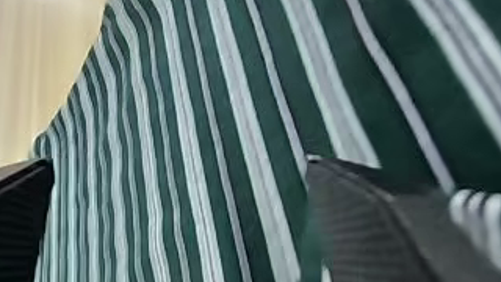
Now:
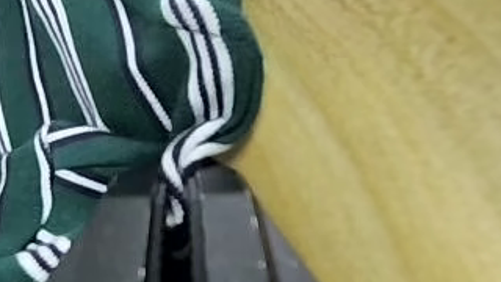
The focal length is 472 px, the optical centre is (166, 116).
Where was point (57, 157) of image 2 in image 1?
moved
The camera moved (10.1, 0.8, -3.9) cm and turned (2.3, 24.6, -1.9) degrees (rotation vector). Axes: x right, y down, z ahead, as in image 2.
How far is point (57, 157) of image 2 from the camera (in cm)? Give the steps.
Match in image 1: it moved, so can't triangulate
Depth by eye ≈ 11.4 cm
